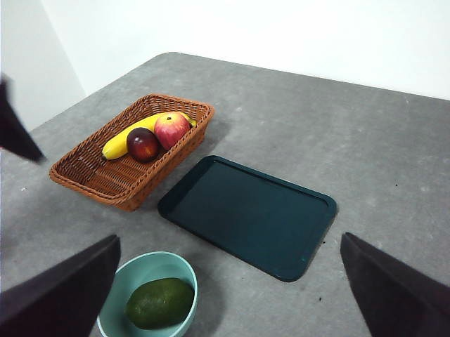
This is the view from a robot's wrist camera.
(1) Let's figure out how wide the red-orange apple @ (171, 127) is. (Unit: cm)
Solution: It measures about 6.6 centimeters.
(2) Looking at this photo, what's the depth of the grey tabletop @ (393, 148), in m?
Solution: The depth is 0.583 meters.
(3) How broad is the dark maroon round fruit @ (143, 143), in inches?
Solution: I'd say 2.6 inches.
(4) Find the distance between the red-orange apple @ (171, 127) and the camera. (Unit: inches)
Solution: Close to 23.4 inches.
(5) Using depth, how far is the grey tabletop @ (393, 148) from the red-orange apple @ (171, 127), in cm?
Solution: ~41.2 centimeters
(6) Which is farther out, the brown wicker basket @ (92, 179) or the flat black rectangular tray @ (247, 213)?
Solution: The brown wicker basket, by depth.
